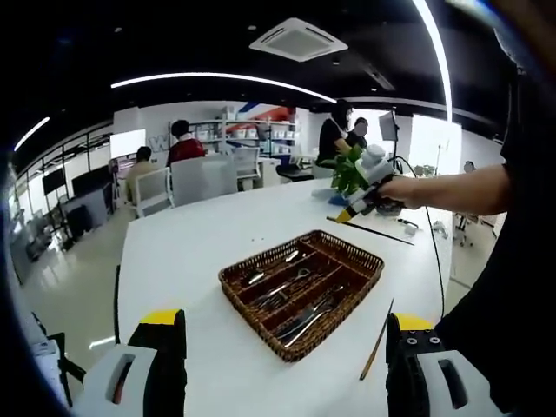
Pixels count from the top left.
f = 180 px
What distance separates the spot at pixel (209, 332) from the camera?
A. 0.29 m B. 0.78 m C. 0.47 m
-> A. 0.29 m
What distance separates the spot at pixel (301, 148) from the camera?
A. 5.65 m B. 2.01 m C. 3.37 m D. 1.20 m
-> A. 5.65 m
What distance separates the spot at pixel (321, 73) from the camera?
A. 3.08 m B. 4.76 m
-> A. 3.08 m
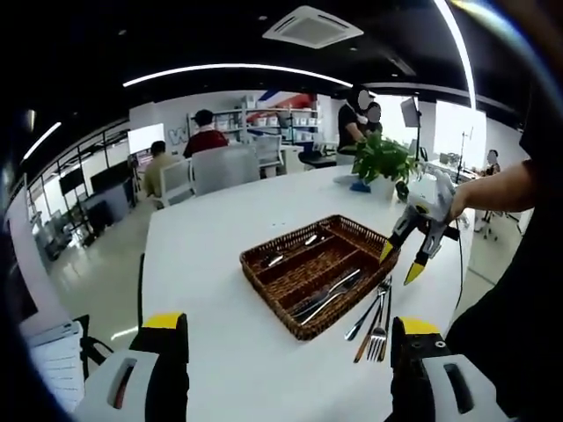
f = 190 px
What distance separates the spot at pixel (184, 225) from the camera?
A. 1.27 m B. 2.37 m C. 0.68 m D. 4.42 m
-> C. 0.68 m
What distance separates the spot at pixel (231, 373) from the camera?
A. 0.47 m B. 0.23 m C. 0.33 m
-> B. 0.23 m
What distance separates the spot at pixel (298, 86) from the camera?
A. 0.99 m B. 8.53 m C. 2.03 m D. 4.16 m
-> D. 4.16 m
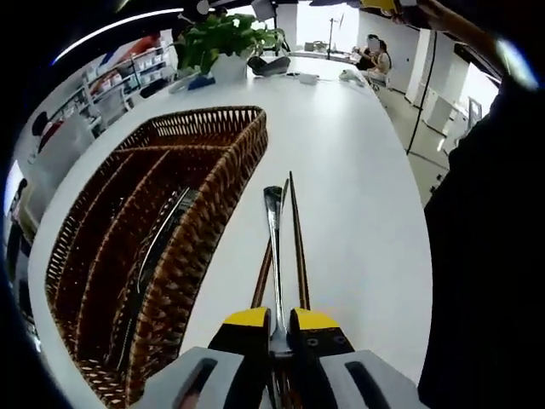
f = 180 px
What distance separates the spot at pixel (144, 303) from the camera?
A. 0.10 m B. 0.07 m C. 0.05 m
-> B. 0.07 m
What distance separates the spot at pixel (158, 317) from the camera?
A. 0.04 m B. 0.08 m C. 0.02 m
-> B. 0.08 m
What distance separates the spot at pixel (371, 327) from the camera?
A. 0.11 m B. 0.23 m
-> A. 0.11 m
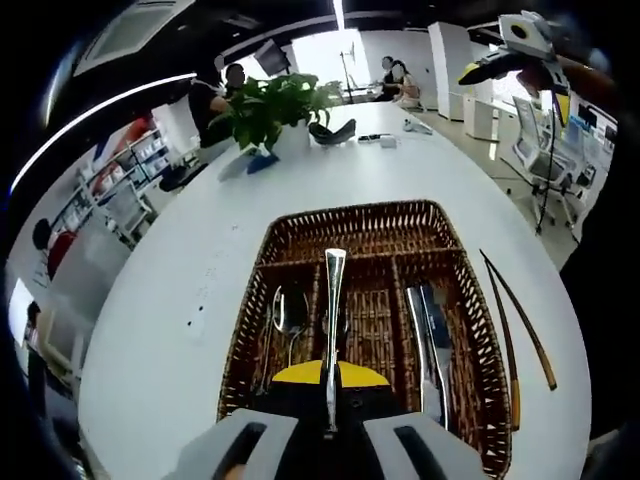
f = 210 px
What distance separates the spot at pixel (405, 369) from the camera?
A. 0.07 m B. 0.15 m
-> B. 0.15 m
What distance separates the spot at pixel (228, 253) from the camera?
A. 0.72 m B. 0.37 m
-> B. 0.37 m
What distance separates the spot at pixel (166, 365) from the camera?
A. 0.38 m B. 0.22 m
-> B. 0.22 m
